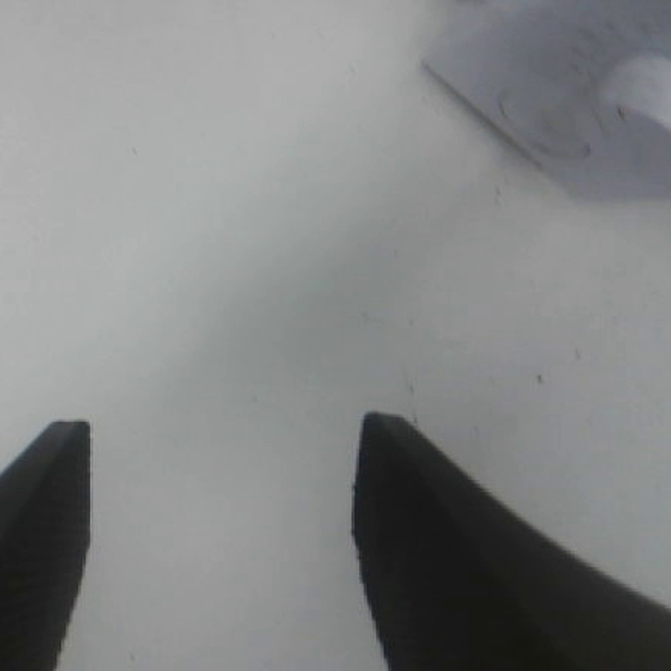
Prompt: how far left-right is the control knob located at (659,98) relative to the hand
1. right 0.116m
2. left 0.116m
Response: 1

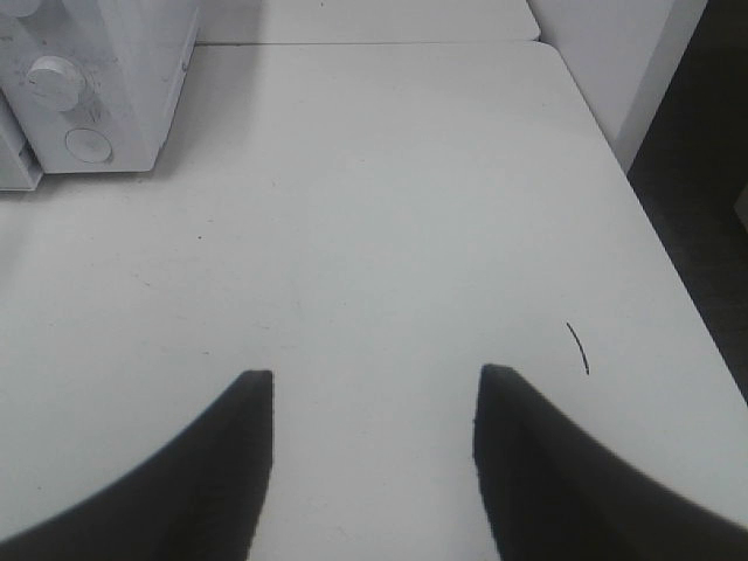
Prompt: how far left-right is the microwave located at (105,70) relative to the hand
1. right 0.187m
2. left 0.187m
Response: 2

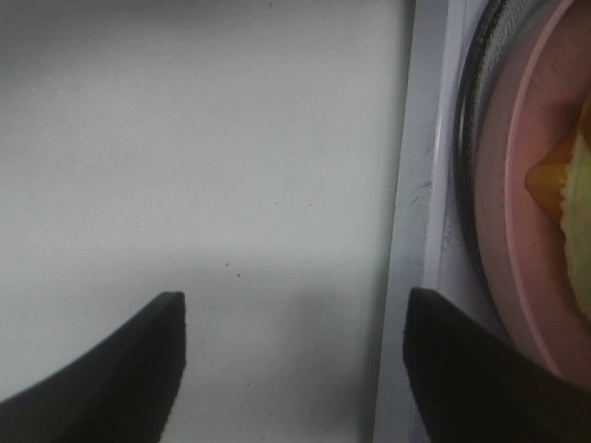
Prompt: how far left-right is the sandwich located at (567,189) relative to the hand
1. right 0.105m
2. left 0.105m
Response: 1

